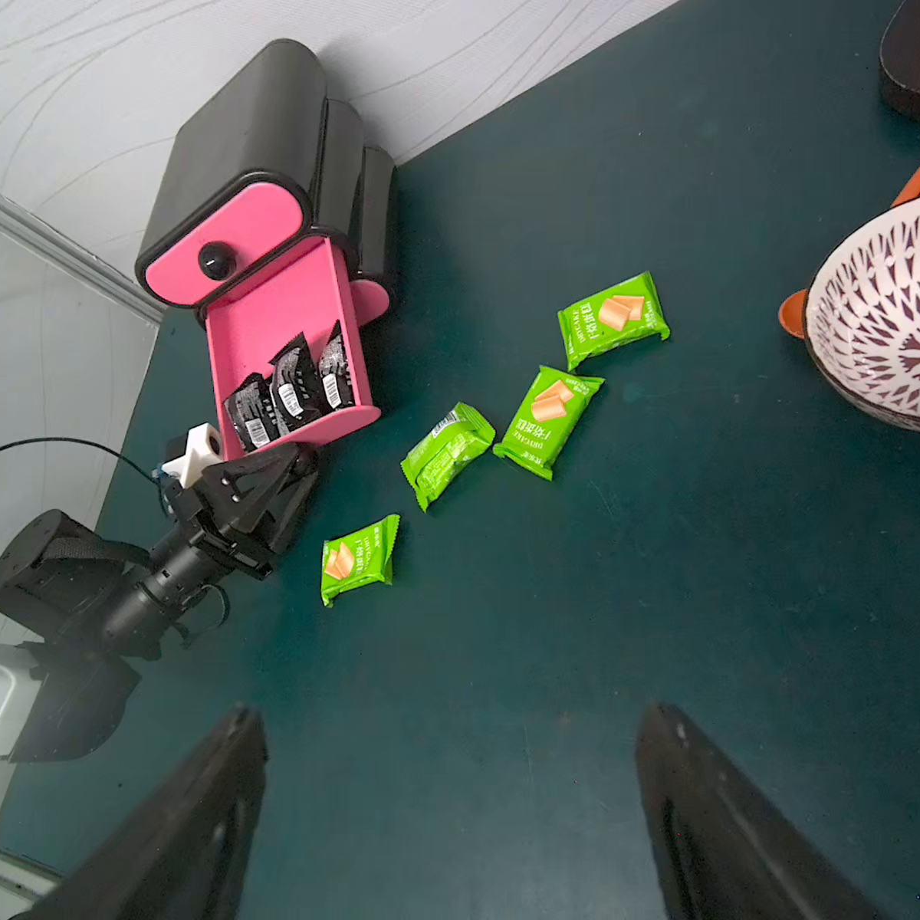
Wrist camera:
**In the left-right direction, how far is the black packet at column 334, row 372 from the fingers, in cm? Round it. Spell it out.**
Left by nine centimetres.

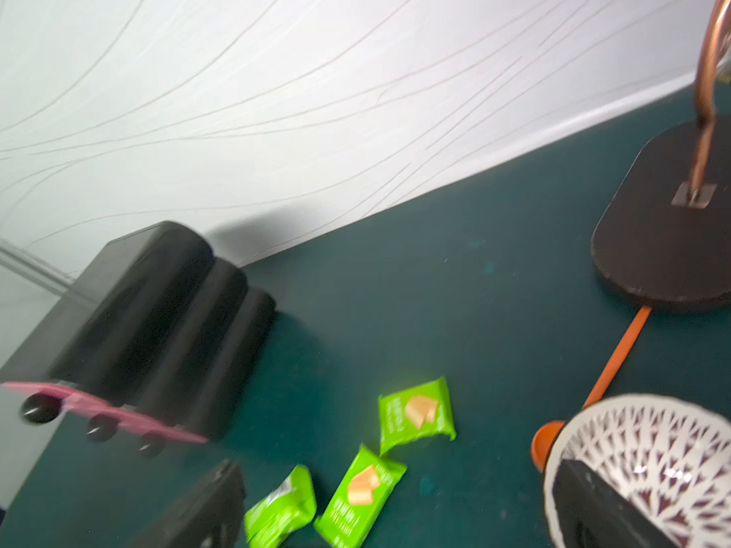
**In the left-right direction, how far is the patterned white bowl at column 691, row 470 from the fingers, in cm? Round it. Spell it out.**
Right by eighteen centimetres.

